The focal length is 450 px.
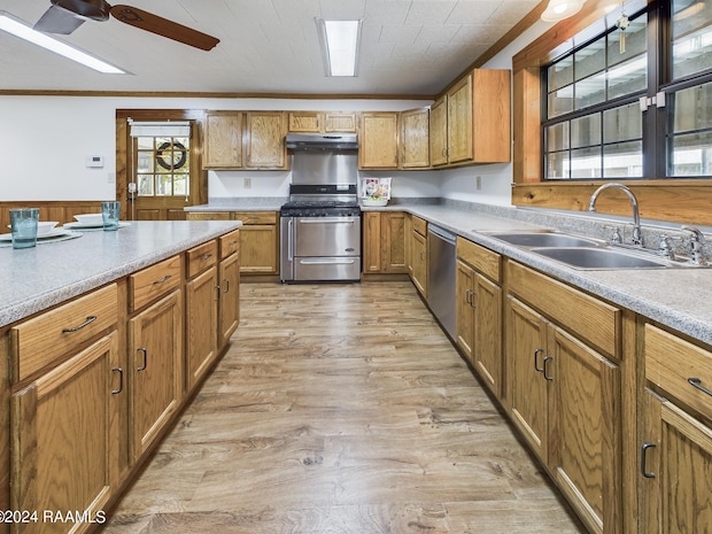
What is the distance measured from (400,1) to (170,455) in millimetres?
2929

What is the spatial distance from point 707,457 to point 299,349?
242 centimetres

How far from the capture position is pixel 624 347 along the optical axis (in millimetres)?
1069

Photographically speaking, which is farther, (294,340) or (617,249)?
(294,340)

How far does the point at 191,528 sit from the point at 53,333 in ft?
2.49

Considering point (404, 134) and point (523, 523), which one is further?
point (404, 134)

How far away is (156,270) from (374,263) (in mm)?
3722

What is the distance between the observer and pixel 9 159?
559 centimetres

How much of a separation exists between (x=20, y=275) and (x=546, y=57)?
3060 mm

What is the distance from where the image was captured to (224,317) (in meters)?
2.72

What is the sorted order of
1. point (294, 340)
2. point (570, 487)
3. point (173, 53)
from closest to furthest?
point (570, 487)
point (294, 340)
point (173, 53)

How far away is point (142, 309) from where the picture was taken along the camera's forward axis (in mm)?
1553

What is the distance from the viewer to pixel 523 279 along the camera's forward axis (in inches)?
68.7

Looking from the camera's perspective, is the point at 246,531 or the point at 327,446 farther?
the point at 327,446

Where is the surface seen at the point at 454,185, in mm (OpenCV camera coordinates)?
(1142, -946, 5172)

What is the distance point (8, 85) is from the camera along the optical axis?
532 centimetres

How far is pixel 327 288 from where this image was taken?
16.2 feet

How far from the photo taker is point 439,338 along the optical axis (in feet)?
10.6

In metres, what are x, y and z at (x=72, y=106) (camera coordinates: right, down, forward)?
(-3.51, -1.99, 5.55)

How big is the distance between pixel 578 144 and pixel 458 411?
1877 mm

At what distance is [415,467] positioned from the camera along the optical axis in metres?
1.69

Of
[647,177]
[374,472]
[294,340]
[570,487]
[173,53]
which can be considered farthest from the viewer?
[173,53]

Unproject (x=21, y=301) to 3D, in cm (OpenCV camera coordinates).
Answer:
(-70, 7, 93)
